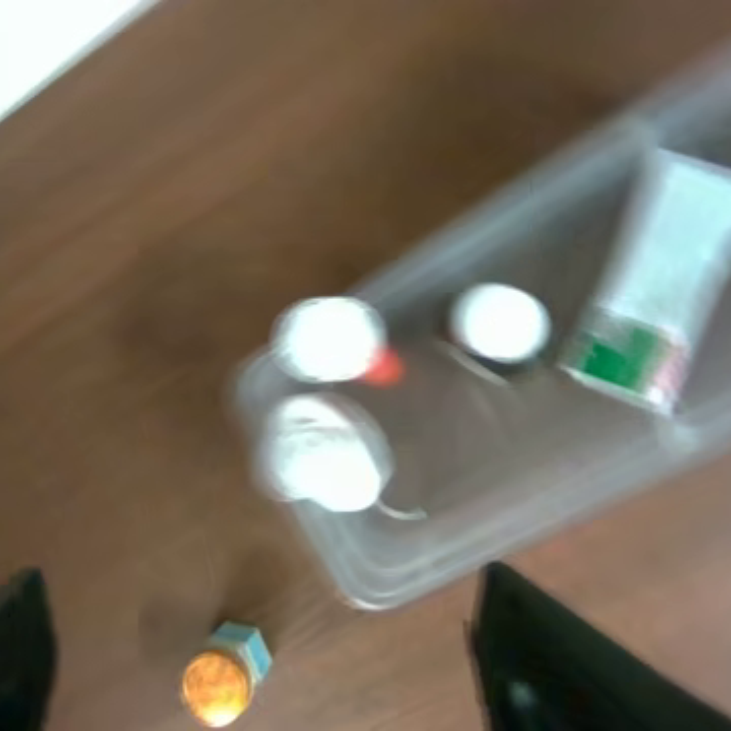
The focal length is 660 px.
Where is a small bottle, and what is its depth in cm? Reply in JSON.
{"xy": [224, 673], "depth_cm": 37.1}
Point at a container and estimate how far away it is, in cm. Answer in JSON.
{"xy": [518, 453], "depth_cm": 38.3}
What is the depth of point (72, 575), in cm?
45.6
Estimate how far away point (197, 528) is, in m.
0.43
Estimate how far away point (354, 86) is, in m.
0.42
